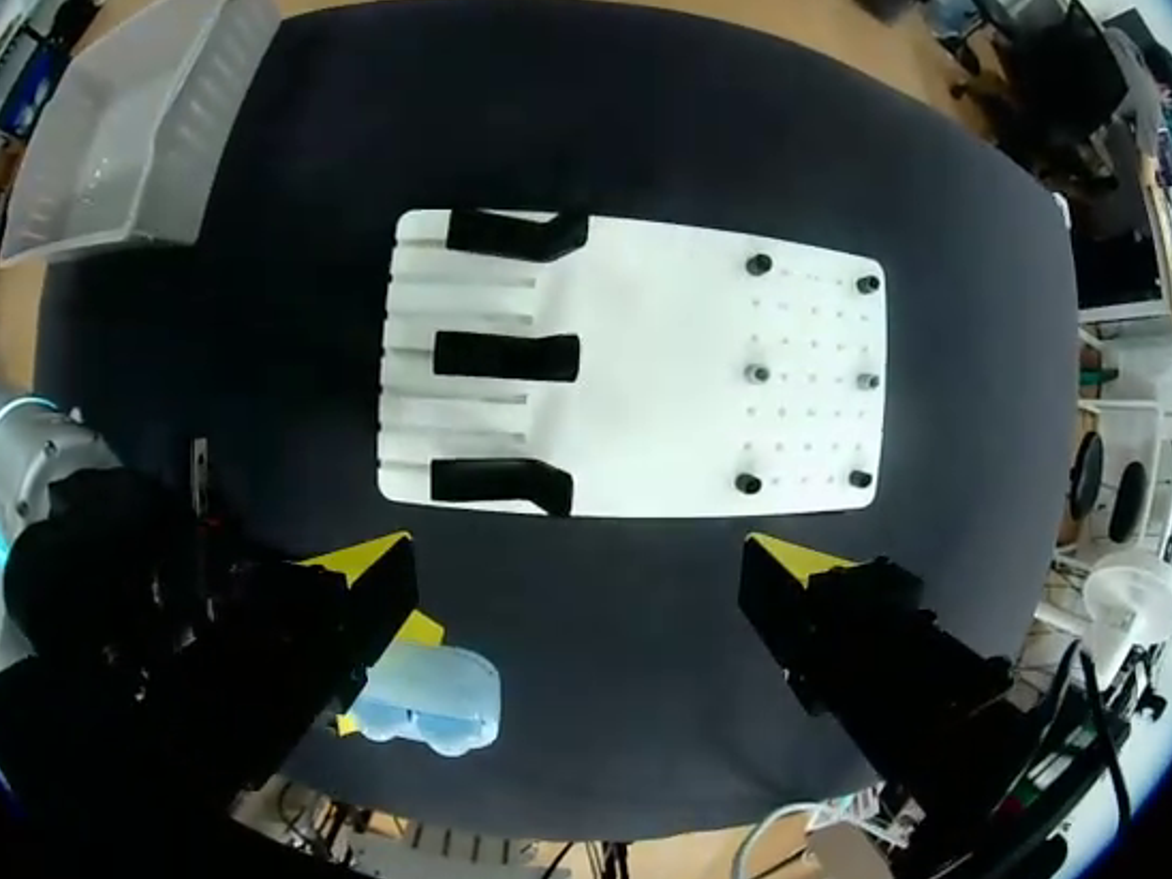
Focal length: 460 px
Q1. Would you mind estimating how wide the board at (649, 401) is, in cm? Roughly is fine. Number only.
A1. 16

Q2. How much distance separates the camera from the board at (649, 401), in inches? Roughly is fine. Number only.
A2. 9

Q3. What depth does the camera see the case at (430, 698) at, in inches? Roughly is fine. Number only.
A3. 3

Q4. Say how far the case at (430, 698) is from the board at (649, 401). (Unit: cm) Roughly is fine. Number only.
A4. 17

